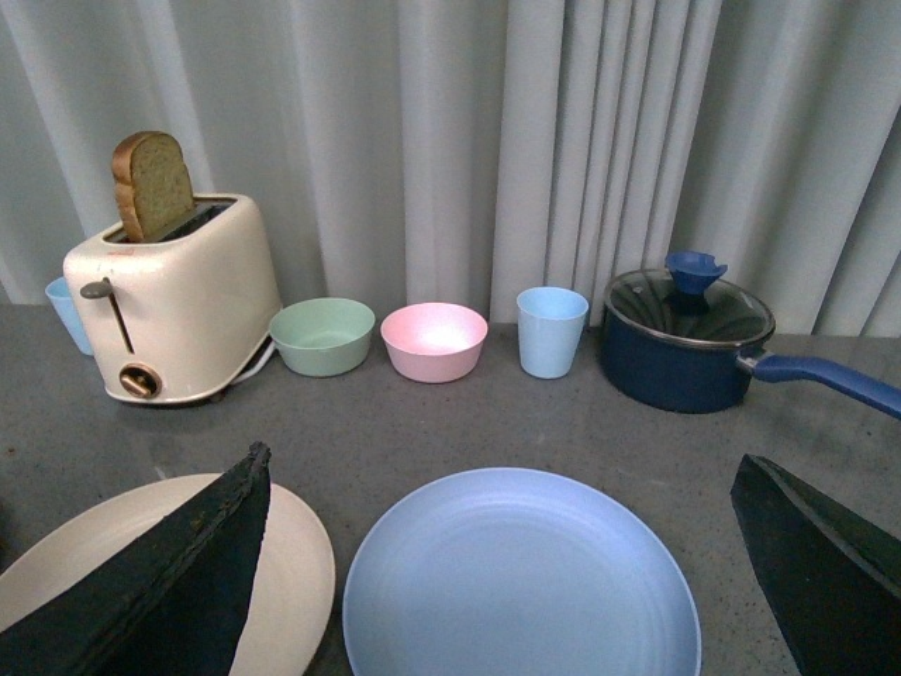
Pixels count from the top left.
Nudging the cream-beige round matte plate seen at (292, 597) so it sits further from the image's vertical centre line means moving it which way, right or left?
left
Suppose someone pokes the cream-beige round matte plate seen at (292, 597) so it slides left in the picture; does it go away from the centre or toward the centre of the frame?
away from the centre
